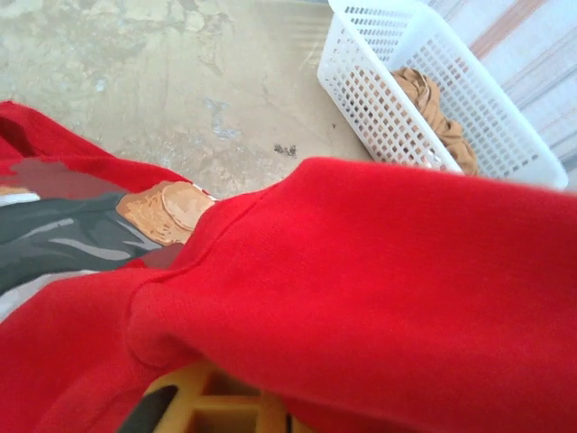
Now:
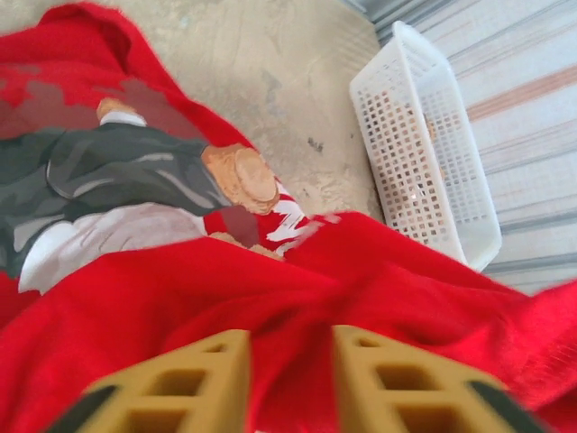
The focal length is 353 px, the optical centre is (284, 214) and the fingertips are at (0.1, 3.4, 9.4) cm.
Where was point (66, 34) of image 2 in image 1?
out of view
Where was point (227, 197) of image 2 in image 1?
[155, 239]
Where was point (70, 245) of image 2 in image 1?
out of view
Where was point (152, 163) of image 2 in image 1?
[45, 234]
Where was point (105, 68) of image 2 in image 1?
[1, 158]
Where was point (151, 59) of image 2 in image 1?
[56, 133]
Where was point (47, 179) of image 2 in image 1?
out of view
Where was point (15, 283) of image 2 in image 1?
out of view
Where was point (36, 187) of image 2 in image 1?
out of view
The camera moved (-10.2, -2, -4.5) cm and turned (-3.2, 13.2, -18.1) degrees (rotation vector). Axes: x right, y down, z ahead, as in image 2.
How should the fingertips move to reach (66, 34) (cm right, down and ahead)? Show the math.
Same point in image 1: out of view, so can't triangulate
Estimated depth ≈ 22.3 cm
Right of the camera ≈ -14.0 cm
Down from the camera ≈ -11.5 cm
Offset = (right, down, depth) − fingertips = (-14.0, -11.5, 22.3) − (0.1, 3.4, 9.4) = (-14.1, -14.9, 12.9) cm
Between the fingers? no
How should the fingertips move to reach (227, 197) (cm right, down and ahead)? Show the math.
Same point in image 1: (155, 239)
Lens distortion: small
Without the rotation = (155, 239) rotated by (3.2, -13.2, 18.1) degrees = (55, 161)
Parallax in x = 55 − 227 = -172 px
Pixels from centre = 55 − 284 = -229 px
Depth = (focal length × move right − pixels from centre × move ahead) ÷ parallax = (353 × (-10.2) − (-229) × (-4.5)) ÷ (-172) = (-3600.6 − 1030.5) ÷ (-172) = -4631.1 ÷ (-172) = 26.9 cm
Right of the camera = (x − centre x) × depth ÷ focal length = (227 − 284) × 26.9 ÷ 353 = -4.3 cm
Down from the camera = (y − centre y) × depth ÷ focal length = (197 − 214) × 26.9 ÷ 353 = -1.3 cm
Offset = (right, down, depth) − fingertips = (-4.3, -1.3, 26.9) − (0.1, 3.4, 9.4) = (-4.4, -4.7, 17.5) cm
Between the fingers? no
